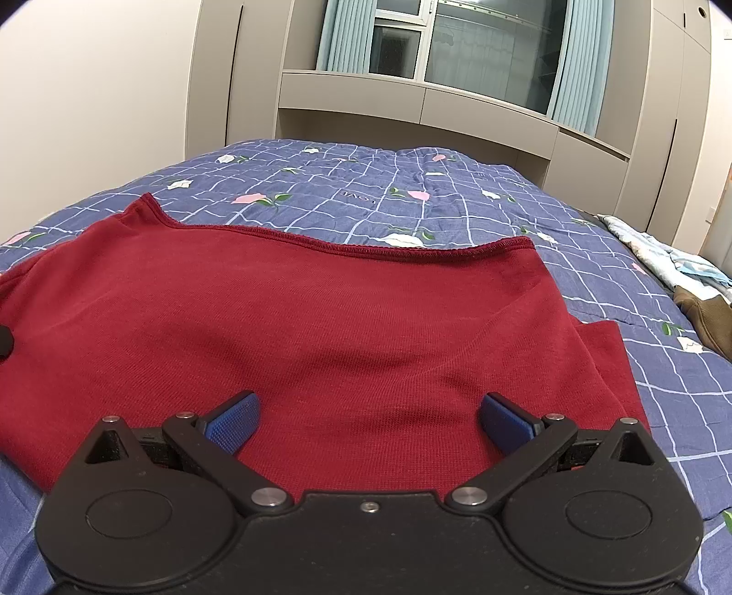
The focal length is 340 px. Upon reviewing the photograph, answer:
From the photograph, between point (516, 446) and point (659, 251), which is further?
point (659, 251)

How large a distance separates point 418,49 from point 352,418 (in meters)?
2.336

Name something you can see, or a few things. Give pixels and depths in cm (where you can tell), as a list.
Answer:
- floral bedspread (457, 201): 51.7 cm
- pale patterned cloth (659, 256): 70.0 cm
- brown garment (705, 315)

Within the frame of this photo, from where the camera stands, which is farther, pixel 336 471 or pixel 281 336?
pixel 281 336

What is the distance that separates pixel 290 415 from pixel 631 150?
201.6 cm

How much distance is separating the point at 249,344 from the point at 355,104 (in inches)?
61.77

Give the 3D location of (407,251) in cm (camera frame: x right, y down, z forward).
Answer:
(3.0, -5.2, 27.6)

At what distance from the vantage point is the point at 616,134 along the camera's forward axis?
1.370m

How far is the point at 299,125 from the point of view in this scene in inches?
60.53

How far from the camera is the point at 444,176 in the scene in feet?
2.431

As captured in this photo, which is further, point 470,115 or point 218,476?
point 470,115

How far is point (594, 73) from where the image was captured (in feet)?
4.484

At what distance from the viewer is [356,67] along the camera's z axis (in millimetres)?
1598

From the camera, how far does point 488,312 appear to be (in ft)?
0.737

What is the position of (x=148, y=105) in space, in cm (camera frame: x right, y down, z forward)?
(-103.3, -97.1, 110.6)

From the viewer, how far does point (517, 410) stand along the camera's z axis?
0.108 metres

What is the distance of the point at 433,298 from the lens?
23.5 centimetres

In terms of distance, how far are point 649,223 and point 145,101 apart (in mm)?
2694
